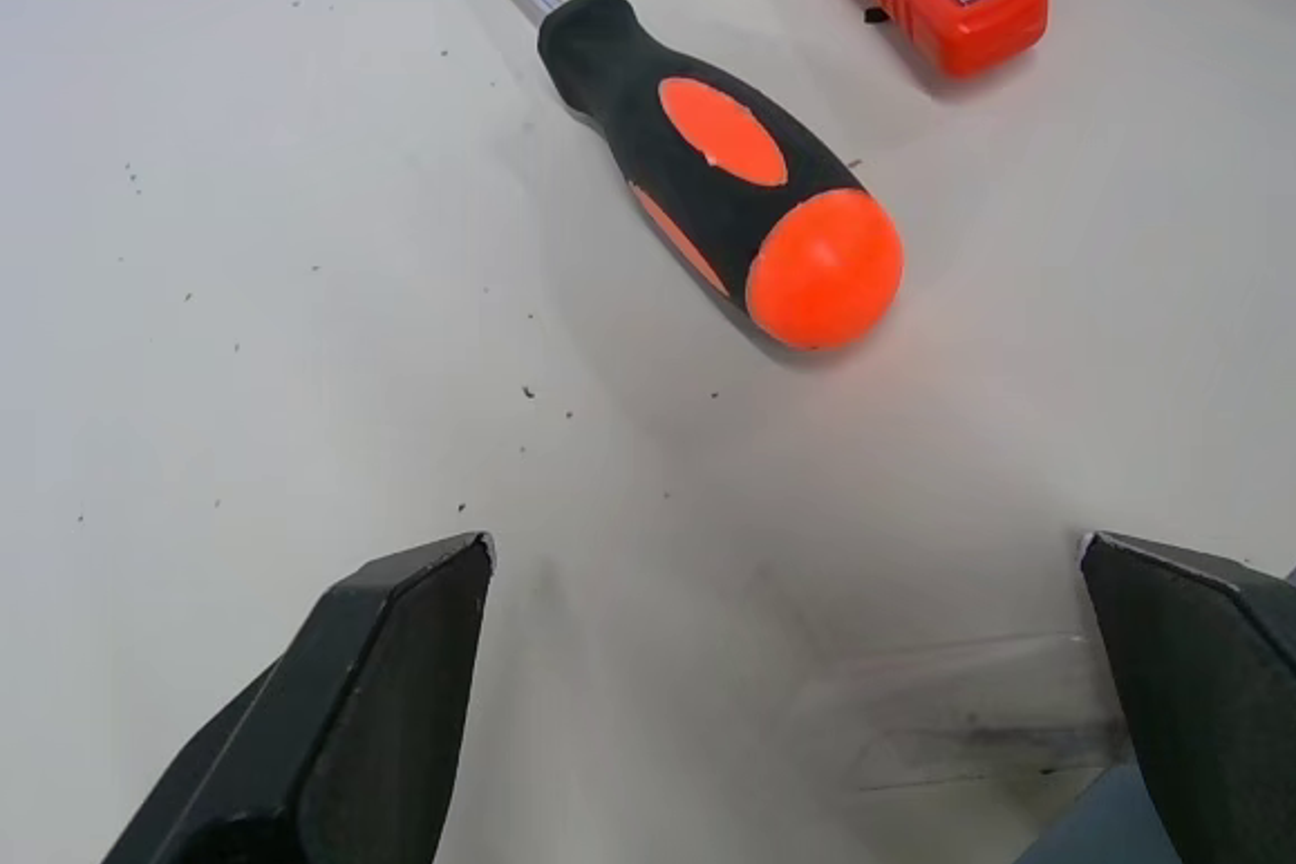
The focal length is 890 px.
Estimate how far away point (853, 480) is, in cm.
11.7
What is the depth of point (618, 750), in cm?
11.0
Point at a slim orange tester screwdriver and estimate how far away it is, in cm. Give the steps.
Pixel: (768, 216)
Opposite edges: (638, 200), (751, 88)
Apparent size = √((751 − 638)² + (200 − 88)²) = 159 px
Actual size ≈ 2.2 cm
Depth = focal length × actual size ÷ apparent size = 890 × 2.2 ÷ 159 = 12.3 cm
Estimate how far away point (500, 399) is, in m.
0.13
